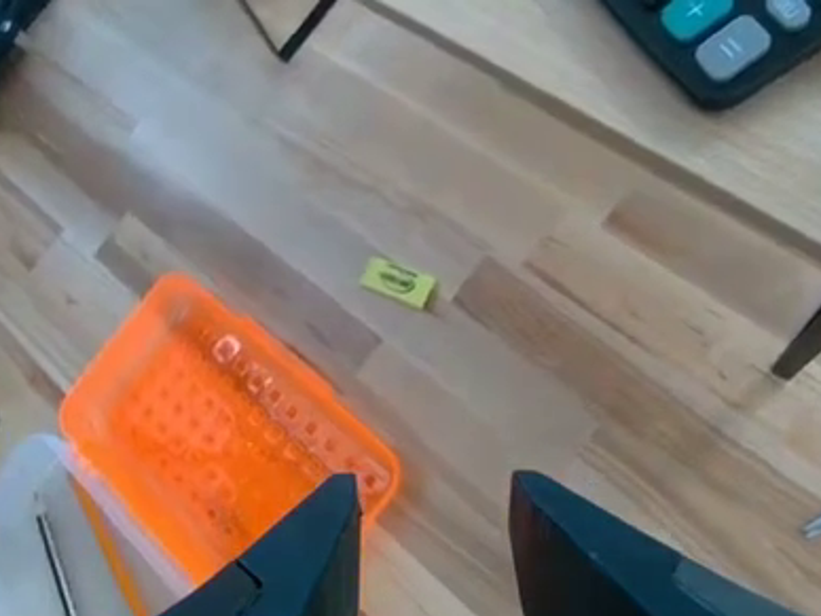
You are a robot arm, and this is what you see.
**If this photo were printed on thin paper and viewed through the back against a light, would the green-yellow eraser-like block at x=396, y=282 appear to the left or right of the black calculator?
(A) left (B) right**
(B)

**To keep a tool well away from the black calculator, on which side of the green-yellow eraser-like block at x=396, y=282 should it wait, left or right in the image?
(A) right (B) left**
(B)

